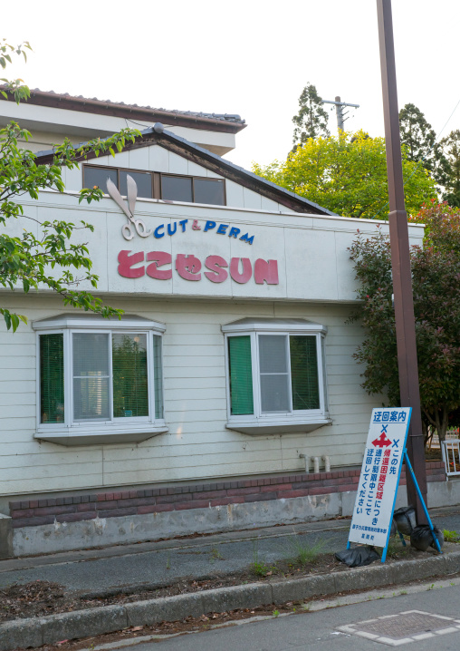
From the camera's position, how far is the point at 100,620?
18.7ft

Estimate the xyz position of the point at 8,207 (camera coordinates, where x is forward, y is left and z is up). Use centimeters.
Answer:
(671, 225, 120)

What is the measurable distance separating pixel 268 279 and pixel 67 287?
3.39 m

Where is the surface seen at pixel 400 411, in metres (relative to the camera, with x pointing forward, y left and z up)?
(7.81, -2.02, -1.01)

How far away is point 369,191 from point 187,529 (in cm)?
2174

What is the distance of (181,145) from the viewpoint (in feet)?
42.7

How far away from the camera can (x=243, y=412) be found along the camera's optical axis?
11.1 meters

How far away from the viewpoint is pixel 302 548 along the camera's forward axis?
765cm

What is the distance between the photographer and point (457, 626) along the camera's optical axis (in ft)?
18.1

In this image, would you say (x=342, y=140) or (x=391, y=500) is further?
(x=342, y=140)

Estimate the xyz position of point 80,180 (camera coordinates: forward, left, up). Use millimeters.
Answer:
(11961, 2714, 2616)

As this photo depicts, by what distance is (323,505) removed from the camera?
35.0ft

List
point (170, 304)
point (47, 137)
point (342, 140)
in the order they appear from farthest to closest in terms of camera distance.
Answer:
point (342, 140), point (47, 137), point (170, 304)

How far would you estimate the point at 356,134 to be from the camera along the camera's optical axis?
3173 centimetres

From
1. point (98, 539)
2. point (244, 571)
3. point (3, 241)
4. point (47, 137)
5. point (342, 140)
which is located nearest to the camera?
point (3, 241)

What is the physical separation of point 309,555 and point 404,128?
33.7m

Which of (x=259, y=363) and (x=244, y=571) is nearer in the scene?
(x=244, y=571)

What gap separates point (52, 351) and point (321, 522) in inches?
196

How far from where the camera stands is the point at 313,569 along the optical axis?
7105 mm

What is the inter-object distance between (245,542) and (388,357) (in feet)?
13.9

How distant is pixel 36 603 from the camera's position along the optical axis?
6145 mm

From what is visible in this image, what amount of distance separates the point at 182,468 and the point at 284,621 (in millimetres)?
4857
